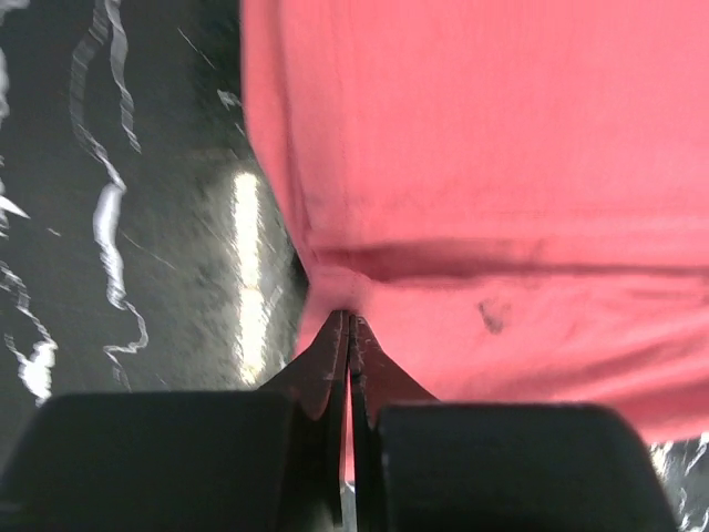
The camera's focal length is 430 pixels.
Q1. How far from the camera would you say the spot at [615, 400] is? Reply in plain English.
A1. Seen from the camera, the spot at [615, 400] lies at a depth of 7.6in.

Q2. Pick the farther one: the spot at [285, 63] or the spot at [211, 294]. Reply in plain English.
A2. Comparing the spot at [211, 294] and the spot at [285, 63], the more distant object is the spot at [211, 294].

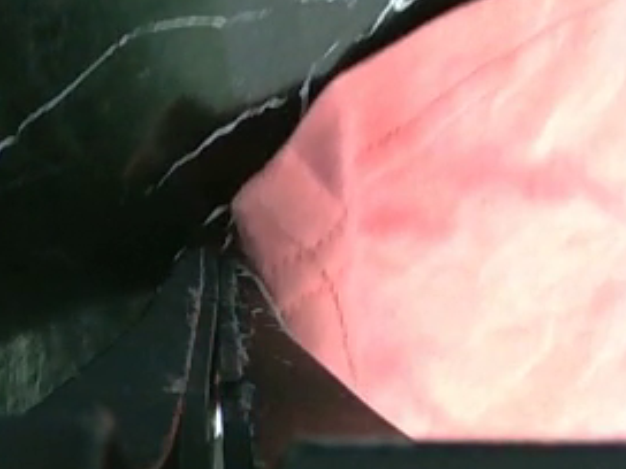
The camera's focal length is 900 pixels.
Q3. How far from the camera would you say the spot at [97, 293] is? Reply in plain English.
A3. Seen from the camera, the spot at [97, 293] lies at a depth of 5.6in.

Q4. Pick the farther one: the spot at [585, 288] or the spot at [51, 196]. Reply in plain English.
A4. Comparing the spot at [51, 196] and the spot at [585, 288], the more distant object is the spot at [585, 288].

